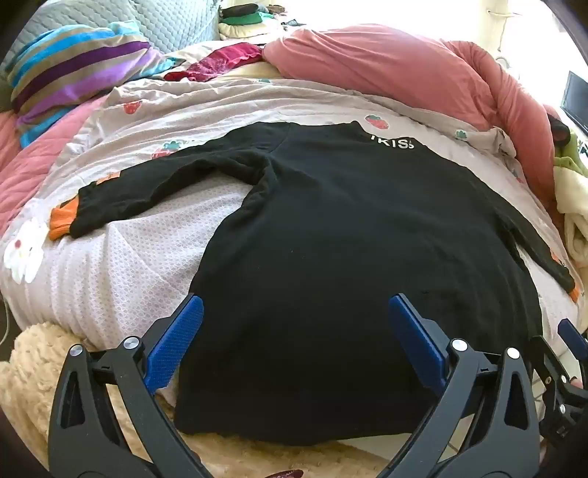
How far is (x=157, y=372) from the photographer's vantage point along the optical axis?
2.41 inches

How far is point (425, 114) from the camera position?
465 millimetres

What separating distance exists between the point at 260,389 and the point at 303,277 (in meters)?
0.088

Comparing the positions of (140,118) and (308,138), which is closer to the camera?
(308,138)

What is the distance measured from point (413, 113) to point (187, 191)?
22.62 inches

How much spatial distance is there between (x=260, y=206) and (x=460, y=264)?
223 millimetres

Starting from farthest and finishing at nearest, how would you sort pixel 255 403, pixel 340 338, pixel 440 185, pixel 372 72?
pixel 372 72, pixel 440 185, pixel 340 338, pixel 255 403

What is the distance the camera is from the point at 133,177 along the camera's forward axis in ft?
0.797

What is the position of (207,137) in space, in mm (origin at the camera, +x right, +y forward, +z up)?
(-145, 336, 162)

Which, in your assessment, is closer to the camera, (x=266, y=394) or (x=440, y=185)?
(x=266, y=394)

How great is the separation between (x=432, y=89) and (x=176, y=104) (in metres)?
0.644

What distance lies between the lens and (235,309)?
143 mm

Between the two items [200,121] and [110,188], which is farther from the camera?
[200,121]

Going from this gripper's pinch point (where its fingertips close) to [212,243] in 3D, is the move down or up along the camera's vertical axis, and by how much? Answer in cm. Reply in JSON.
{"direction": "up", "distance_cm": 2.8}

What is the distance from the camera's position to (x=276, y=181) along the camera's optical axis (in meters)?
0.243

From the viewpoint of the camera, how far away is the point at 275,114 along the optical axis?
401 mm

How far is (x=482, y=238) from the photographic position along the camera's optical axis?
0.234 meters

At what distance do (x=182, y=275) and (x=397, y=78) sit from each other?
642 millimetres

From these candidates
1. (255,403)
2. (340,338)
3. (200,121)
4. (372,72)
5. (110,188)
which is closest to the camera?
(255,403)

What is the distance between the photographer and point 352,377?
0.129 meters

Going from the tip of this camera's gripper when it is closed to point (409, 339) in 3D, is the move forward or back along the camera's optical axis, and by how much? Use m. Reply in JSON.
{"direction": "back", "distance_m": 0.047}

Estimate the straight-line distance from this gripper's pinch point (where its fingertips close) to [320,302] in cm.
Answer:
3.5

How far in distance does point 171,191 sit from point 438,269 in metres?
0.290

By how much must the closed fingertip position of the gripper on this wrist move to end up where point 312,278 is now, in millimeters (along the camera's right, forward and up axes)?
(14, 37, 1)

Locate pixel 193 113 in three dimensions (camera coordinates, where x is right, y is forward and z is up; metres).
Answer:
(-0.195, 0.365, 0.236)

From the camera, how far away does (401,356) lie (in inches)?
5.38

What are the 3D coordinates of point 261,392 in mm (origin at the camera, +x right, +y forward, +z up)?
(-20, 117, -100)
